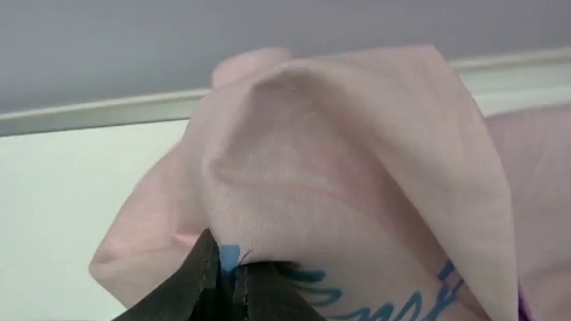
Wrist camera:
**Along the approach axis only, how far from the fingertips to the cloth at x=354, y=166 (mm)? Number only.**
15

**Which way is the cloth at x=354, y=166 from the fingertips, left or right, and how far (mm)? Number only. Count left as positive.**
-37

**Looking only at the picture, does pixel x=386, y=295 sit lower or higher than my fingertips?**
lower

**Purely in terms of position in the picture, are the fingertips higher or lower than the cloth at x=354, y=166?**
lower

